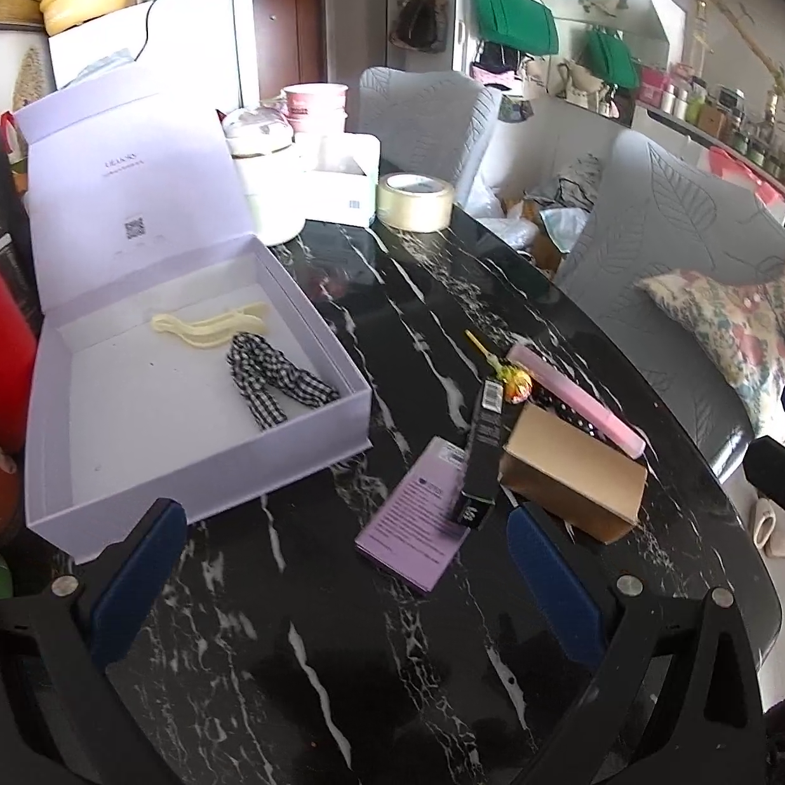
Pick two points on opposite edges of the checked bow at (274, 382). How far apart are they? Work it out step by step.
Actual size ~ 4.7 cm
Opposite edges: (251, 414), (290, 361)
Apparent size = sqrt((290 - 251)**2 + (414 - 361)**2) = 66 px
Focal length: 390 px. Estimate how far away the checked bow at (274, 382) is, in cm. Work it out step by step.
Distance = focal length * actual size / apparent size = 390 * 4.7 / 66 = 27.8 cm
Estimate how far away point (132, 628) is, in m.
0.068
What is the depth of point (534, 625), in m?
0.177
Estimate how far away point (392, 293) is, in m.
0.374
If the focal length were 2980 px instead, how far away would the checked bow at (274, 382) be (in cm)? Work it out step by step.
Distance = focal length * actual size / apparent size = 2980 * 4.7 / 66 = 212.2 cm
